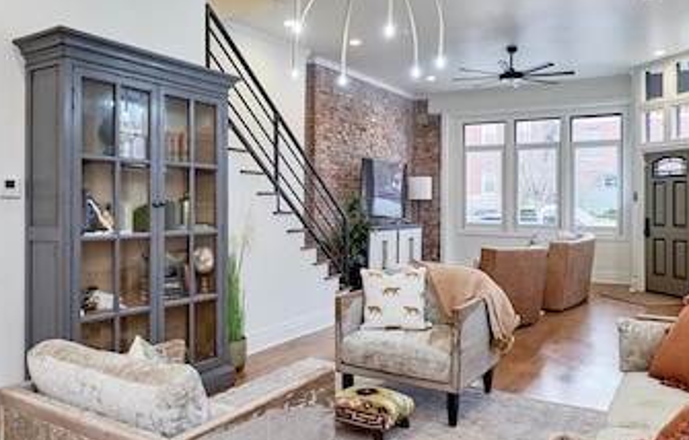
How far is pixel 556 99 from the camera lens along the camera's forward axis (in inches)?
375

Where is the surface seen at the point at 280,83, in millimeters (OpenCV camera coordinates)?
(-785, -1661, 7078)

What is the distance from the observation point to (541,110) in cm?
967

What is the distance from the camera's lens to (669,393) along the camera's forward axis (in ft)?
8.24

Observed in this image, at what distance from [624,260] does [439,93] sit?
3991 mm

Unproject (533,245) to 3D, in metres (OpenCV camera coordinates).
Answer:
(2.12, 0.29, 6.73)

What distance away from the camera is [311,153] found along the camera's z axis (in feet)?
25.0

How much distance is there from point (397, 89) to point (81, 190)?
7.41 meters

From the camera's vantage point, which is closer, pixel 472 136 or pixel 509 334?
pixel 509 334

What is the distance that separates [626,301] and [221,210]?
19.7ft

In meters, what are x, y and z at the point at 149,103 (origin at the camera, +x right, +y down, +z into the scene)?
(-1.20, -0.71, 3.53)

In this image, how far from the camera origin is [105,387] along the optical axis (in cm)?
163

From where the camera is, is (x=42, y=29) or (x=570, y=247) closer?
(x=42, y=29)

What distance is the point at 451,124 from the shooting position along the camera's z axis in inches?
407

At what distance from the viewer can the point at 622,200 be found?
928cm

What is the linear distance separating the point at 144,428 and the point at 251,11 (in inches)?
201

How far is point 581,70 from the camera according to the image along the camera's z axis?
8.67m

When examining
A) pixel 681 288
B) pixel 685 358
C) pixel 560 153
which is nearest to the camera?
pixel 685 358

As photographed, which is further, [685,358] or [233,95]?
[233,95]

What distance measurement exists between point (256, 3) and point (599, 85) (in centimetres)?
593

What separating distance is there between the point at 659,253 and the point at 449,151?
3616 millimetres

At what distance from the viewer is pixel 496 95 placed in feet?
32.4

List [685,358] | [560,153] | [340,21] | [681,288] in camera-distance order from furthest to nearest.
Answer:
[560,153]
[681,288]
[340,21]
[685,358]
